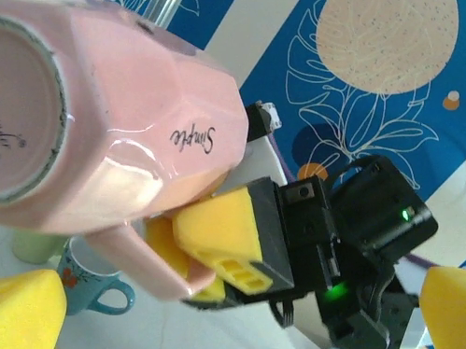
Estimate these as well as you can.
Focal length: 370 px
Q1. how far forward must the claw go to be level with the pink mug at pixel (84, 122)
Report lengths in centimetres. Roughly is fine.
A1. 1

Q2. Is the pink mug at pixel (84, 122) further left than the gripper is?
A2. yes

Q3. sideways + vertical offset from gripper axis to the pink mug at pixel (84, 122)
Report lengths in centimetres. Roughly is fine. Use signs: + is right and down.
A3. [-4, -4]

